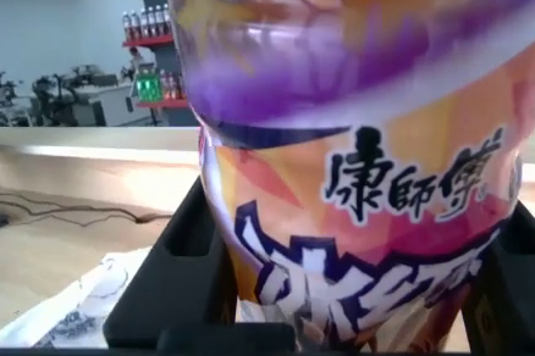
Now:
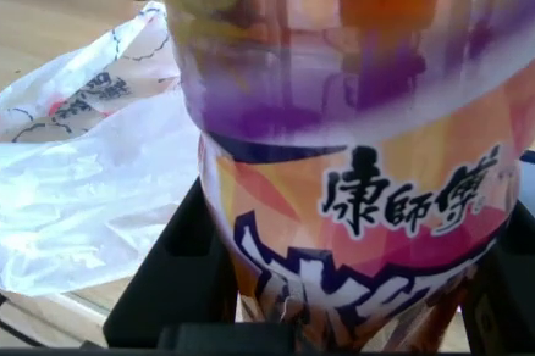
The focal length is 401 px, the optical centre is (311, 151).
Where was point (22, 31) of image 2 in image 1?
[36, 271]
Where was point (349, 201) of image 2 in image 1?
moved
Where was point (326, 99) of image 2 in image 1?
moved
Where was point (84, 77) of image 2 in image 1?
[43, 330]
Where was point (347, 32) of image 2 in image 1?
moved
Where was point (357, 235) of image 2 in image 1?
moved
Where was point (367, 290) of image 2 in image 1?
moved
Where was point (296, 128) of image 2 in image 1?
moved
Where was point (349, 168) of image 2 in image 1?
moved
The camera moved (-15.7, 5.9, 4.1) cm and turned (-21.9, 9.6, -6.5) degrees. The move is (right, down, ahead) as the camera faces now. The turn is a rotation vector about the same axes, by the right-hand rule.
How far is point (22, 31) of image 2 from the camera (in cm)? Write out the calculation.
Match in image 1: (36, 271)
Lens distortion: small
Corrected for the turn = (36, 271) rotated by (21.9, -9.6, 6.5) degrees = (-72, 80)
Parallax in x = -72 - 22 = -94 px
Pixels from centre = -72 - 311 = -383 px
Depth = (focal length × move right - pixels from centre × move ahead) / parallax = (401 × (-15.7) - (-383) × 4.1) / (-94) = (-6295.7 - (-1570.3)) / (-94) = -4725.4 / (-94) = 50.3 cm
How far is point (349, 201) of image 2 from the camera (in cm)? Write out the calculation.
Match in image 1: it moved, so can't triangulate
Depth ≈ 6.1 cm
